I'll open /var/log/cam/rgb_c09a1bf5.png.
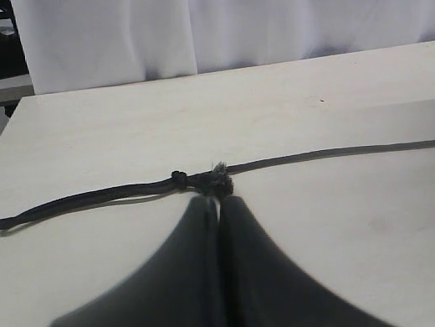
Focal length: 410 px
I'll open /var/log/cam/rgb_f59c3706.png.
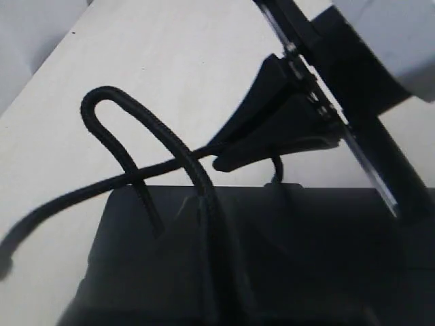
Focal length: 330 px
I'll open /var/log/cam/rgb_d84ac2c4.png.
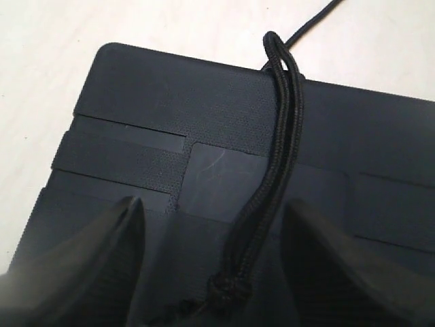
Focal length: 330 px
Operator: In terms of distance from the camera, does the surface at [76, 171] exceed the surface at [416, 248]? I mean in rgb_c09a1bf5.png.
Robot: yes
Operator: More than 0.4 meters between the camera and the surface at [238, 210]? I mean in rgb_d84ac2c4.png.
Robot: no
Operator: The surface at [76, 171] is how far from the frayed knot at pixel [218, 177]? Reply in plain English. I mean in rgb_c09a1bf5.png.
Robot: It's about 0.171 meters.
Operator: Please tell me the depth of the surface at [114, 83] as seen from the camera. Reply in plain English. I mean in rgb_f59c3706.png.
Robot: 0.469 meters or so.
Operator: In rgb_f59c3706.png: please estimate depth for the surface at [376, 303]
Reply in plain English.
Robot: It's 0.192 meters away.
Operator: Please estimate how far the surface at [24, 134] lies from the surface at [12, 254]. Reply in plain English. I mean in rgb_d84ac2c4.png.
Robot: Straight line: 0.103 meters.
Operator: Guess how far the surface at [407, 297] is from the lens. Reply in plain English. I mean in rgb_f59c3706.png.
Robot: Around 0.192 meters.
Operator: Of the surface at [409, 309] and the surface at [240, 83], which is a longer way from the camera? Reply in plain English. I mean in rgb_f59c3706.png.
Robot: The surface at [240, 83] is the farther one.
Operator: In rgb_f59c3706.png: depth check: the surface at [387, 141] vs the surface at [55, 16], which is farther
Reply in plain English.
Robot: That's the surface at [55, 16].
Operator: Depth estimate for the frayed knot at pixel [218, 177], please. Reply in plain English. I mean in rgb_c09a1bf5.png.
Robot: Depth: 0.441 meters.
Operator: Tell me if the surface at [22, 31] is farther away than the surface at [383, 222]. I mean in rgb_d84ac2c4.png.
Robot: yes
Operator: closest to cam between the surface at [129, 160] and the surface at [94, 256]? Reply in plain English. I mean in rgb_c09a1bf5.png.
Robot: It's the surface at [94, 256].
